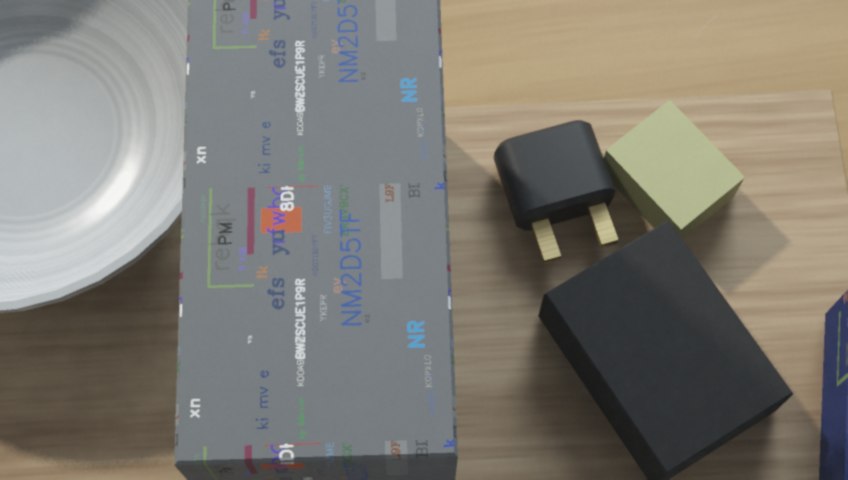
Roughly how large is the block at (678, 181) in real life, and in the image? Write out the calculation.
Real size ≈ 4.2 cm
Edges: (631, 130), (710, 214)
Apparent size = √((710 − 631)² + (214 − 130)²) = 115 px
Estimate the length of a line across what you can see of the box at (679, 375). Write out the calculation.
Real size ≈ 7.5 cm
Edges: (602, 260), (724, 443)
Apparent size = √((724 − 602)² + (443 − 260)²) = 220 px
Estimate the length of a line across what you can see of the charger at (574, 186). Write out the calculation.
Real size ≈ 3.8 cm
Edges: (510, 208), (609, 175)
Apparent size = √((609 − 510)² + (208 − 175)²) = 104 px
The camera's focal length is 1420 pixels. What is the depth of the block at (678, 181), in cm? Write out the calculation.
Depth = focal length × real size / apparent size = 1420 × 4.2 / 115 = 51.9 cm
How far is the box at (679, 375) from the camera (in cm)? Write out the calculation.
Depth = focal length × real size / apparent size = 1420 × 7.5 / 220 = 48.4 cm
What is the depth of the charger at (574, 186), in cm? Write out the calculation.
Depth = focal length × real size / apparent size = 1420 × 3.8 / 104 = 51.9 cm
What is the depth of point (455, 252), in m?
0.528
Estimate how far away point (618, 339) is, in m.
0.487
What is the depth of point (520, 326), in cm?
51.8
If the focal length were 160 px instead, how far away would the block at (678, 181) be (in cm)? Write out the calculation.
Depth = focal length × real size / apparent size = 160 × 4.2 / 115 = 5.8 cm
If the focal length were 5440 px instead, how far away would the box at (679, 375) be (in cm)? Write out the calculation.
Depth = focal length × real size / apparent size = 5440 × 7.5 / 220 = 185.5 cm
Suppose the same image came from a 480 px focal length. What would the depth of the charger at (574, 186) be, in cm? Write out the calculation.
Depth = focal length × real size / apparent size = 480 × 3.8 / 104 = 17.5 cm
